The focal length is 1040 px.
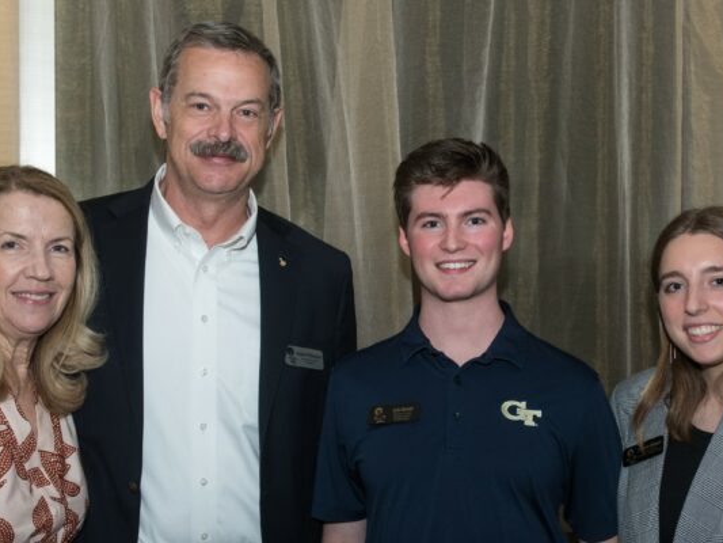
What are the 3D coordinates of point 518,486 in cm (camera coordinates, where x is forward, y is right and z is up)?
(218, 33, -45)

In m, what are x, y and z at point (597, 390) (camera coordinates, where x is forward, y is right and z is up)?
(2.30, 0.52, -0.26)

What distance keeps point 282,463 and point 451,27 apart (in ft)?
4.83

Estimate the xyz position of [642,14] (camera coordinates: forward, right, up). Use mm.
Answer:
(3294, 891, 815)

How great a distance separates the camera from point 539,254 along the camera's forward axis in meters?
3.26

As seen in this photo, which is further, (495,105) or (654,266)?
(495,105)

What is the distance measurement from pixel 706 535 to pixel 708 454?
175 mm

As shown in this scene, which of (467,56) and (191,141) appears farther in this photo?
(467,56)

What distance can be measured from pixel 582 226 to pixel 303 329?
113 cm

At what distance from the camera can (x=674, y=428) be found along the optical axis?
92.9 inches

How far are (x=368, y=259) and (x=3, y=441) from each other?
1294 mm

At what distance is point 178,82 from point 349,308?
73 centimetres

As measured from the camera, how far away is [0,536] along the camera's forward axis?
206 centimetres

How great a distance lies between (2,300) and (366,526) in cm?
94

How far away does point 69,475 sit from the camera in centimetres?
227

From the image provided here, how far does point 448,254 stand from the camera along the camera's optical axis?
2277mm

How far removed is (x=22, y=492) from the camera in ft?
6.91

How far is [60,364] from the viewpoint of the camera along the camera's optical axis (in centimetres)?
234

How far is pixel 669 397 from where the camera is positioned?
8.04ft

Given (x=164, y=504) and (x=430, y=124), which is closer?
(x=164, y=504)

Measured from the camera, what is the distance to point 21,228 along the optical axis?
7.27 ft
